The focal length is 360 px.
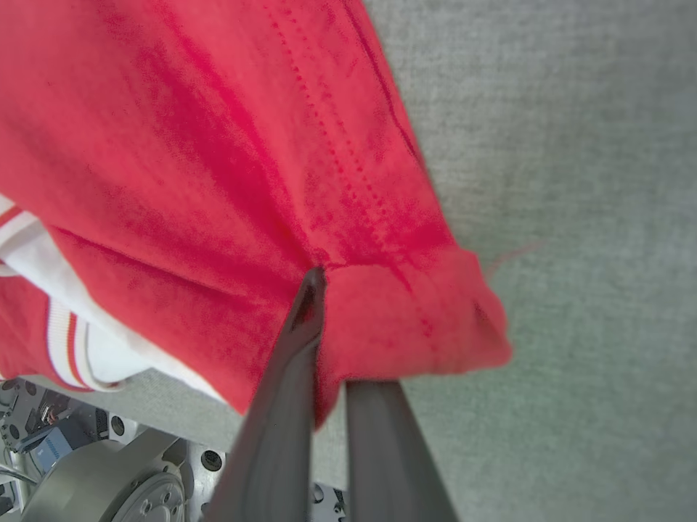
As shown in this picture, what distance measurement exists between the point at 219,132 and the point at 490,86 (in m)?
0.075

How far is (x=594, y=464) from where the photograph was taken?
0.347 feet

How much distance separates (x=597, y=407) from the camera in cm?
10.1

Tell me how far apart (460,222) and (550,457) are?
7.6 cm

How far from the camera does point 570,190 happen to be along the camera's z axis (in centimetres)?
9.0

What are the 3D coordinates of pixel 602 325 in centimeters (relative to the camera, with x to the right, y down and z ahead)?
(6.7, 1.7, 9.6)

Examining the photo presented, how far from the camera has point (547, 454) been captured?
10.8cm

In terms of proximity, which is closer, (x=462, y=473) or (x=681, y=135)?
(x=681, y=135)

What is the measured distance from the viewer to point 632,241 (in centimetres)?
9.0

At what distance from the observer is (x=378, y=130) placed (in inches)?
3.82

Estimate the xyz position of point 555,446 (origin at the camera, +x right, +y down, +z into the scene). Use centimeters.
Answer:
(6.1, 5.5, 10.6)

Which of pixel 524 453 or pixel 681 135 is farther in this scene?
pixel 524 453

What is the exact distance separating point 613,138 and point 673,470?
0.095m

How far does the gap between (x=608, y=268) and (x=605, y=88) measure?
44 millimetres

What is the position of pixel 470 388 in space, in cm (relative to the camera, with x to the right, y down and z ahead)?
(3.7, 3.9, 10.9)

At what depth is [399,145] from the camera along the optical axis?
0.097 meters

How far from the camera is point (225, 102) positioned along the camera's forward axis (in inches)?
3.98

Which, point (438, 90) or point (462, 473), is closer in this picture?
point (438, 90)

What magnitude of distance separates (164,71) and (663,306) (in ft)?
0.495

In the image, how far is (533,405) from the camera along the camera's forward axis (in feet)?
0.344

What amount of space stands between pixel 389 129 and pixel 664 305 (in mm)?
84
